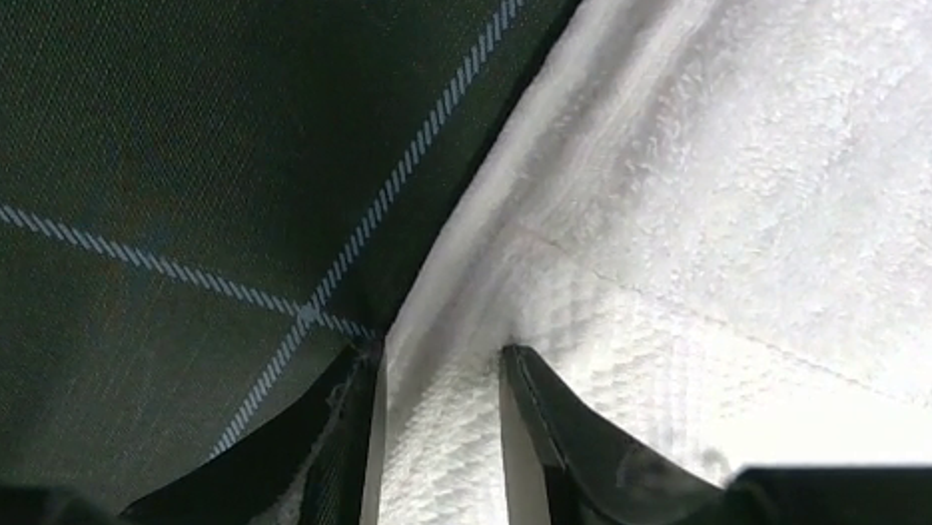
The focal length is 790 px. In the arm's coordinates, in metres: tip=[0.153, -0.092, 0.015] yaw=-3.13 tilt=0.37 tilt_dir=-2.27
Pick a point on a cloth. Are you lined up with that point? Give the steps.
Cloth: pixel (779, 208)
Spot straight below the gripper: (436, 345)
Error right in the picture ≈ 0.067 m
Error up in the picture ≈ 0.023 m
Picture right, in the arm's axes = (cos(yaw), sin(yaw)) = (cos(-3.13), sin(-3.13)) = (-1.000, -0.012)
Picture up, in the arm's axes = (-sin(yaw), cos(yaw)) = (0.012, -1.000)
Move = error right * picture right + error up * picture up = 0.067 * (-1.000, -0.012) + 0.023 * (0.012, -1.000) = (-0.067, -0.024) m
Goal = tip + move = (0.153, -0.092) + (-0.067, -0.024) = (0.086, -0.116) m
Length of the move = sqrt((-0.067)^2 + (-0.024)^2) = 0.071 m
Lined up (within 0.02 m)? 0.071 >= 0.02, so no
